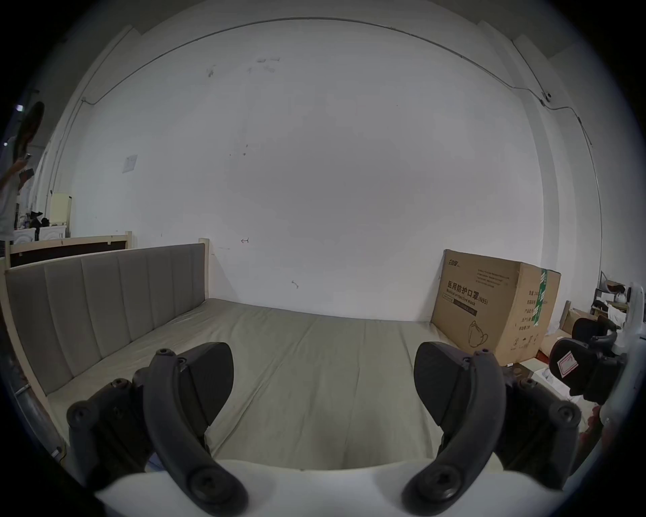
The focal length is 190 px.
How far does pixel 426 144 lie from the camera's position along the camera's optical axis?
1.00 meters

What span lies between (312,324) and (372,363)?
40.1cm

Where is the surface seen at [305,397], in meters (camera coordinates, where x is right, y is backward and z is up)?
(-0.051, -0.463, -0.401)

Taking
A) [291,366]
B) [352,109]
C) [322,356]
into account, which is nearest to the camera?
[291,366]

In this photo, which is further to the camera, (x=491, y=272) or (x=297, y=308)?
(x=297, y=308)

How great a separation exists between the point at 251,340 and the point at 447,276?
1148 millimetres

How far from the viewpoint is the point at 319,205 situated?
1064mm

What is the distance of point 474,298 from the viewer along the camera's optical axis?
29.89 inches

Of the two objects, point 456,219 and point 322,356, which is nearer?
point 322,356

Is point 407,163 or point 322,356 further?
point 407,163

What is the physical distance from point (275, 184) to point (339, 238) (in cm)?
49.6

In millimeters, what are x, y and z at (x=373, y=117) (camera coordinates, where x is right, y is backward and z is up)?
(325, -988, 918)

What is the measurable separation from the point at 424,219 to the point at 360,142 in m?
0.62

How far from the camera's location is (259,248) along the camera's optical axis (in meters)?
1.09

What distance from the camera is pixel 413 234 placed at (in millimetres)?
1078

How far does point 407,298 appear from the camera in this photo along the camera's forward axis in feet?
3.68

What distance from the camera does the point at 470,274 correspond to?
825 millimetres

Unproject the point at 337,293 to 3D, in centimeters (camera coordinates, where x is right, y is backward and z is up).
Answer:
(8.5, -112.0, -19.9)

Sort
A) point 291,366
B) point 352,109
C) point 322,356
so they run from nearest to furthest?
point 291,366 < point 322,356 < point 352,109

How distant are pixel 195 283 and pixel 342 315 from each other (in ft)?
2.96

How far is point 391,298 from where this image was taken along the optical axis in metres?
1.12

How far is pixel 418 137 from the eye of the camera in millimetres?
998

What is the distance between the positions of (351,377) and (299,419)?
256 mm
